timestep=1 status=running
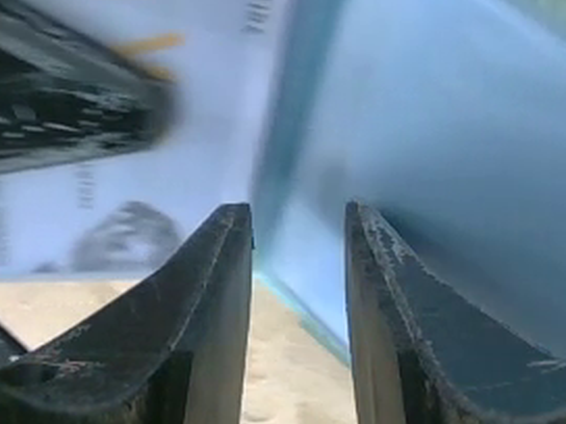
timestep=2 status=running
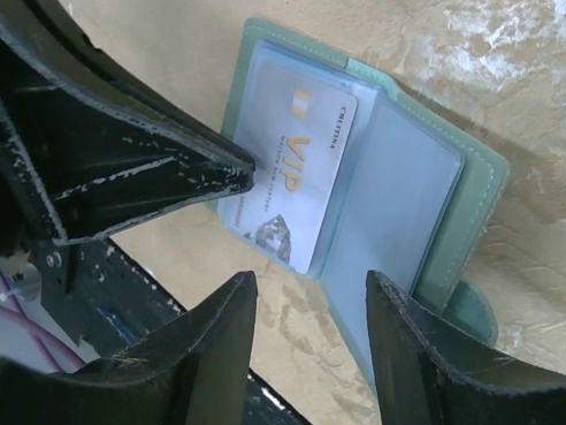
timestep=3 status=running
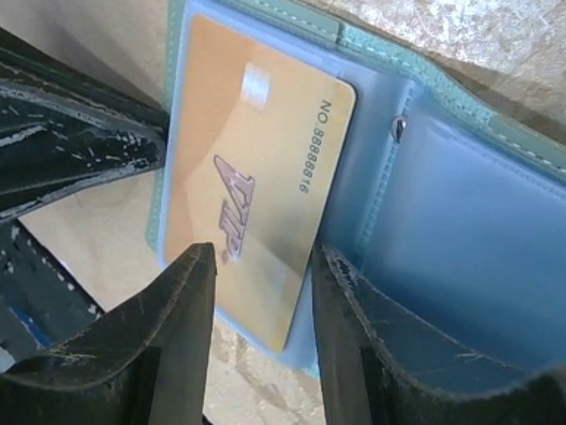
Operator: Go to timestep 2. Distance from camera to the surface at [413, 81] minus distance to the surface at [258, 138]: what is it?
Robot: Approximately -3.9 centimeters.
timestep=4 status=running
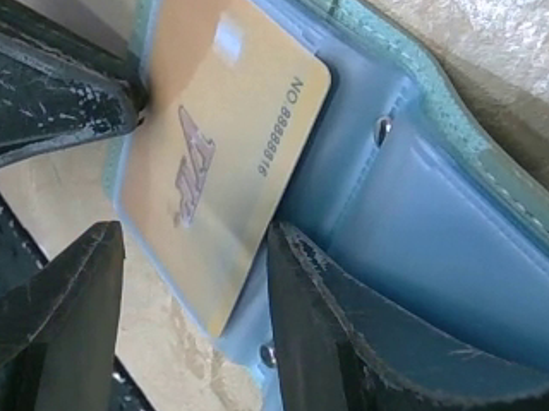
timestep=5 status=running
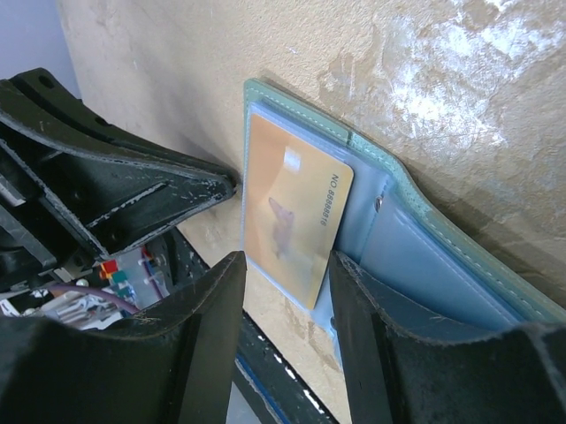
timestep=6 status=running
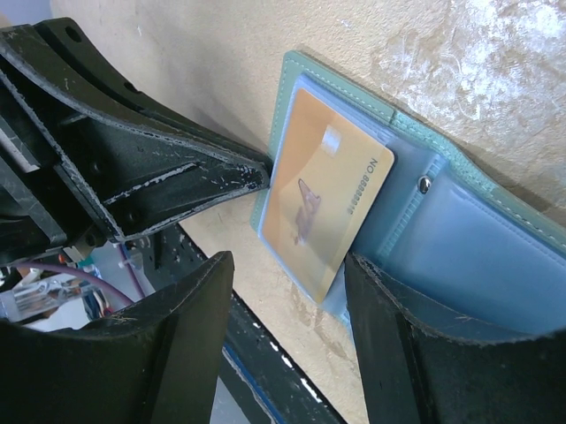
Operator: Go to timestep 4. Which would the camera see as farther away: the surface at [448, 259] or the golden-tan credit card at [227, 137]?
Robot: I think the golden-tan credit card at [227, 137].
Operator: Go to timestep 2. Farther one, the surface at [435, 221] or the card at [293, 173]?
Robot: I think the card at [293, 173].
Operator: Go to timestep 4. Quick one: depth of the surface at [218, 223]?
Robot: Around 16.3 centimeters.
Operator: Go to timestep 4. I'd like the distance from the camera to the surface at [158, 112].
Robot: Looks like 16.9 centimeters.
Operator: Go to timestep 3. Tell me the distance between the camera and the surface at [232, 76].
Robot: It's roughly 14.8 centimeters from the lens.
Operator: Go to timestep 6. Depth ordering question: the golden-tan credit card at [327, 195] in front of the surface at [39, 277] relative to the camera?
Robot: yes
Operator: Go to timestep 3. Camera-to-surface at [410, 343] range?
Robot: Its depth is about 8.7 centimeters.
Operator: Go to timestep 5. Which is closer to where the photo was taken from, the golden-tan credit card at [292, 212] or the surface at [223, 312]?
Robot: That would be the surface at [223, 312].
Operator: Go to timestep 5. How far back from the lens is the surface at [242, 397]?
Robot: That's 33.2 centimeters.
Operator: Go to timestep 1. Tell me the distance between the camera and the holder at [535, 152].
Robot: Somewhere near 12.5 centimeters.
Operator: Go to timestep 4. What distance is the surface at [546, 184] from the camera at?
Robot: Looks like 10.9 centimeters.
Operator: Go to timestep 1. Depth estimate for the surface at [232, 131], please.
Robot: Its depth is about 14.7 centimeters.
